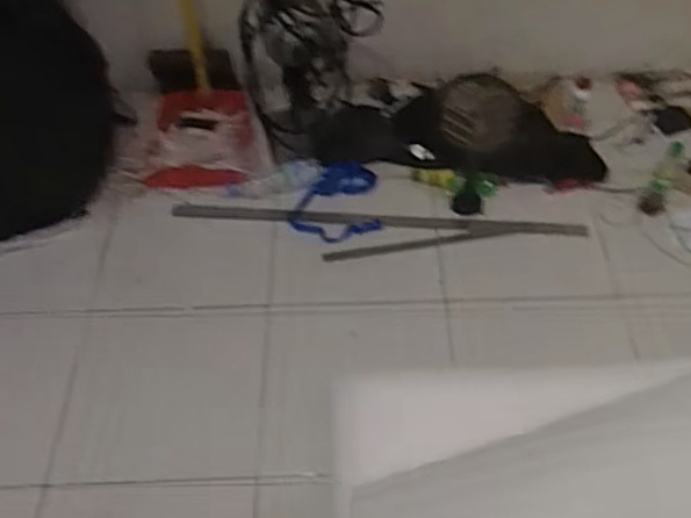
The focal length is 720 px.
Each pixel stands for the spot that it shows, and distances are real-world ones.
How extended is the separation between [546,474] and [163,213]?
115.4 centimetres

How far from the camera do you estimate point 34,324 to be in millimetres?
1599

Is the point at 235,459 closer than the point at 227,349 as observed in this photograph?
Yes

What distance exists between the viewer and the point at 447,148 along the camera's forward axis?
1.966 m

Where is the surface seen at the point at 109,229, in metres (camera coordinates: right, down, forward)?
(-0.552, -0.070, 1.732)

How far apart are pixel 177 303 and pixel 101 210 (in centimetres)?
31.9

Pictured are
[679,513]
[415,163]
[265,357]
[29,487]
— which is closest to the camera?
[679,513]

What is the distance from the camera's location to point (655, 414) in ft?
3.208

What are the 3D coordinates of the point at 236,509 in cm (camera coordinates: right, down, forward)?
(-20.4, 46.9, 136.9)

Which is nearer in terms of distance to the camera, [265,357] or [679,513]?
[679,513]

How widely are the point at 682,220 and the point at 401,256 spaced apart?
71.0cm

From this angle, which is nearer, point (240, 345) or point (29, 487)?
point (29, 487)

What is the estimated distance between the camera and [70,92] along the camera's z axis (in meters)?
1.426

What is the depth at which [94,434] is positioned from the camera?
145.7cm

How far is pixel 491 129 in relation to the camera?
1646 millimetres

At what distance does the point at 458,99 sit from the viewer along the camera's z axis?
1604 millimetres

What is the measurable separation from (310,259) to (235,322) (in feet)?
0.758

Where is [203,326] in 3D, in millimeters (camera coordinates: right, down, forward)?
(-311, 149, 1610)

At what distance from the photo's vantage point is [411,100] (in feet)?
6.445

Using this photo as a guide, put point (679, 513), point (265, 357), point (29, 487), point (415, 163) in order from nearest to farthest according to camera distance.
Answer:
point (679, 513), point (29, 487), point (265, 357), point (415, 163)

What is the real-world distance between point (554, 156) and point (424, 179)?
0.373 meters

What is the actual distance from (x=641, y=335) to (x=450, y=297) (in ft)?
1.396

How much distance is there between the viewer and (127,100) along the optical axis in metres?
2.015
